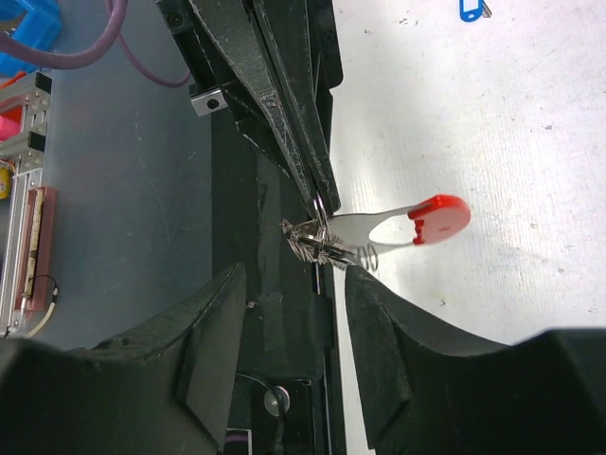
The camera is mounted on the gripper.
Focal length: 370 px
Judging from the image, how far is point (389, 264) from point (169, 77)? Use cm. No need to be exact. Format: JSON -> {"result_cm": 44}
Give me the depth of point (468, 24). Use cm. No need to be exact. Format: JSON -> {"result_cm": 39}
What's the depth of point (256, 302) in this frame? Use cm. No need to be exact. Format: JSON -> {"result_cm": 43}
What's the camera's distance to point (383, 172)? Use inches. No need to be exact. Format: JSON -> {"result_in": 16}
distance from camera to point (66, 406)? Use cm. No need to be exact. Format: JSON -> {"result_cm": 4}
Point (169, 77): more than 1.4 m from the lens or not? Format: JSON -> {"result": false}
